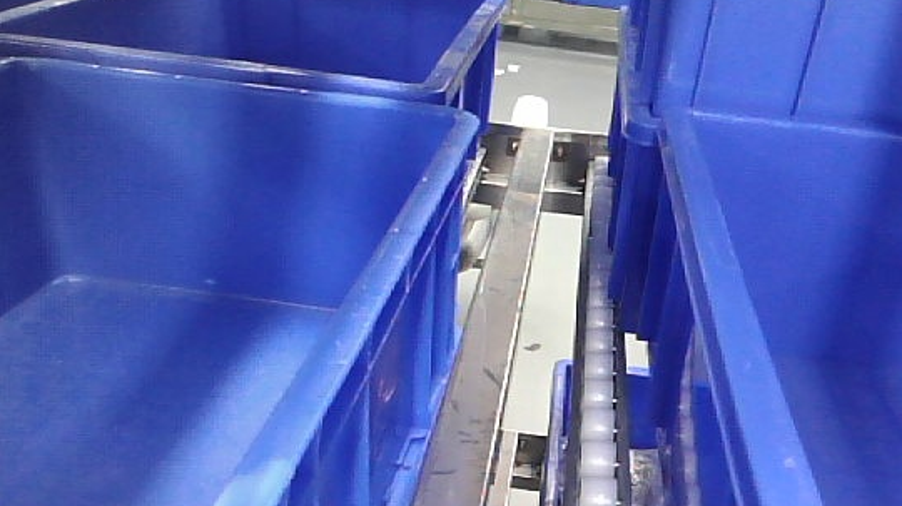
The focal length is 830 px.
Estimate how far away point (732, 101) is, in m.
0.548
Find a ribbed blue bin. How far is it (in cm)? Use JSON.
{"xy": [388, 37], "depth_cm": 95.5}
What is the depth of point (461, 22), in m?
0.936
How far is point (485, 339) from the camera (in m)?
0.611
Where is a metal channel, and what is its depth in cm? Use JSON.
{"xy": [461, 458], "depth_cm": 48.9}
